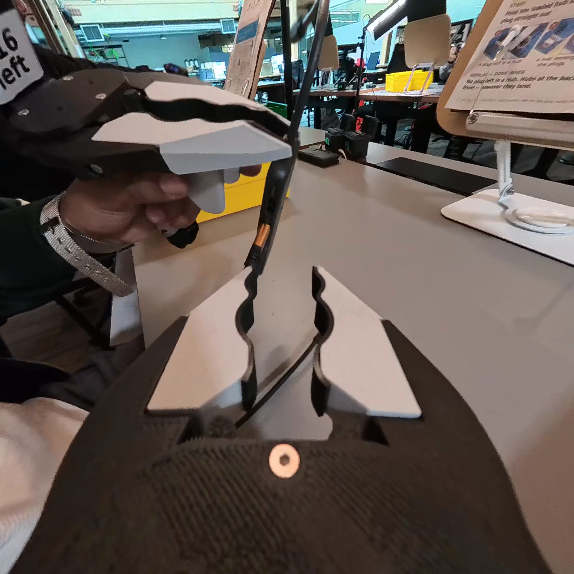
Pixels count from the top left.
### How much farther into the scene does the spot at pixel column 157, row 27 lie than the spot at pixel column 129, row 193? Measure in cm. A rough figure will do. Write numbers in words.
Four hundred seventy-three centimetres.

### For the spot at pixel column 392, row 150 and the spot at pixel column 157, row 487, whose distance to the camera is larger?
The spot at pixel column 392, row 150.

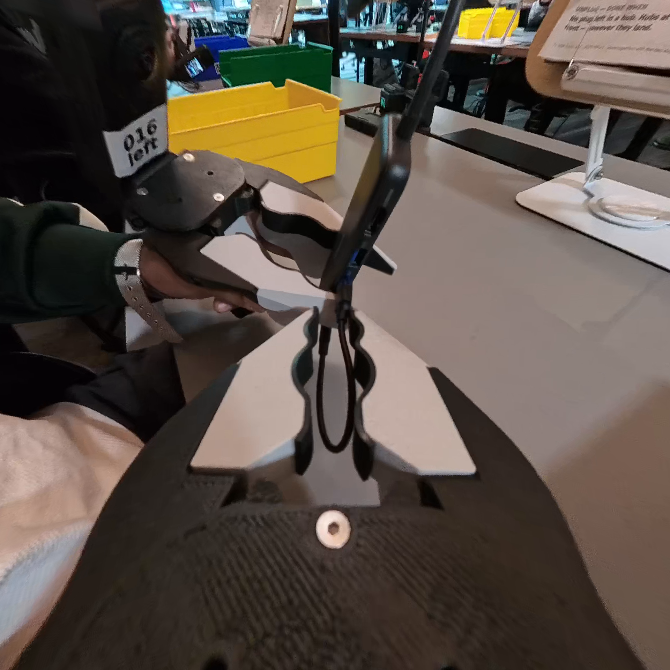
### How much farther into the scene does the spot at pixel column 468, row 41 lie than the spot at pixel column 30, row 285? Measure in cm. A rough figure will do. Write numbers in words.
One hundred forty centimetres.

### For the spot at pixel column 112, row 156 and the spot at pixel column 311, row 4, whose distance to the camera is larger?
The spot at pixel column 311, row 4.

